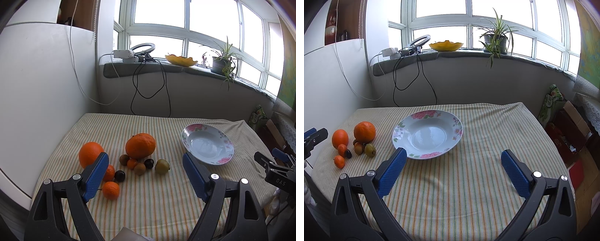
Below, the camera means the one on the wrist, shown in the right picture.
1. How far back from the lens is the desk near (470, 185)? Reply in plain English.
The desk near (470, 185) sits about 17.9 centimeters away.
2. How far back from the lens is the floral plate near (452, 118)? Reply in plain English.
The floral plate near (452, 118) sits about 31.0 centimeters away.
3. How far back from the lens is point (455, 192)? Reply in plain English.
Point (455, 192) sits about 16.8 centimeters away.
